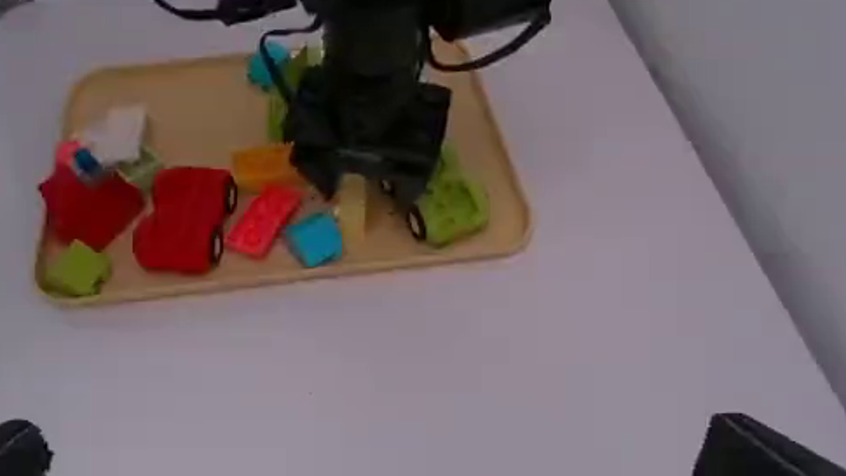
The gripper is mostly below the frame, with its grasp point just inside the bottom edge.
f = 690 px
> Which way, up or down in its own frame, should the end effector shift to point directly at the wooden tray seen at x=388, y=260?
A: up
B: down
B
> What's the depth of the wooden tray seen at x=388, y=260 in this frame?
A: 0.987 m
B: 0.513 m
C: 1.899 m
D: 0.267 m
B
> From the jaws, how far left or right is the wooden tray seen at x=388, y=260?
0.010 m right
